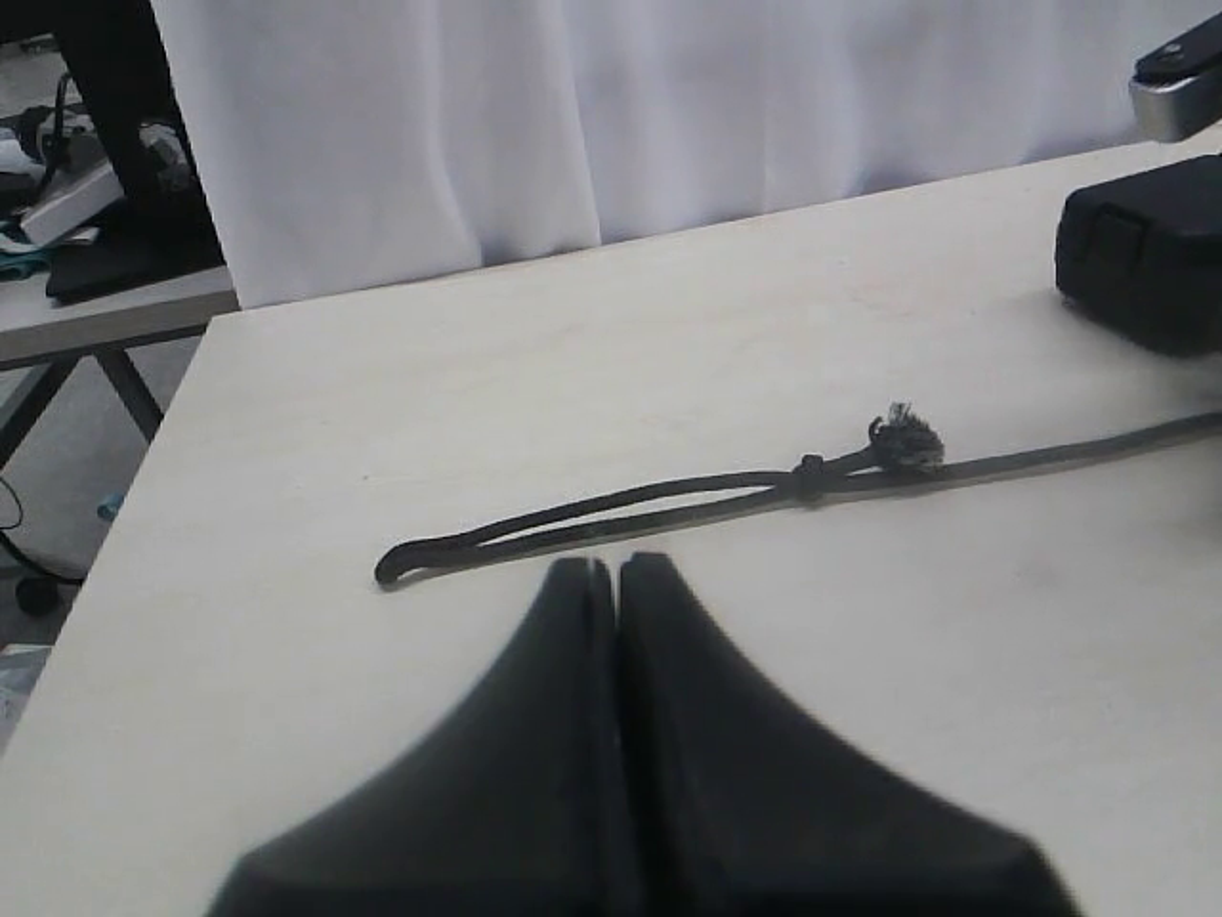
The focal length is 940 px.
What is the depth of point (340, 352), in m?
0.607
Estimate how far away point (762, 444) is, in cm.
46.1
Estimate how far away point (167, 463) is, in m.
0.526
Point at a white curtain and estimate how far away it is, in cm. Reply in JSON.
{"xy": [575, 115], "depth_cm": 62.5}
